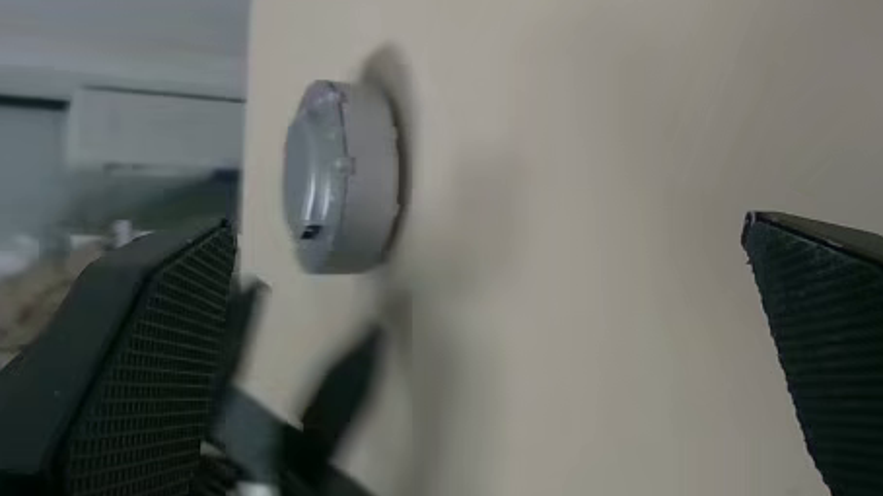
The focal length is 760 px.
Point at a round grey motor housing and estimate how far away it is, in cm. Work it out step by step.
Location: (341, 156)
Endpoints: (342, 84), (342, 273)
Apparent size = 273 - 84 = 189 px
Actual size ≈ 8.8 cm
Depth = focal length · actual size / apparent size = 760 · 8.8 / 189 = 35.4 cm
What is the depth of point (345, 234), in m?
0.340
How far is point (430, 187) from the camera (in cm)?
32.5
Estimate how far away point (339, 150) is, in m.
0.340
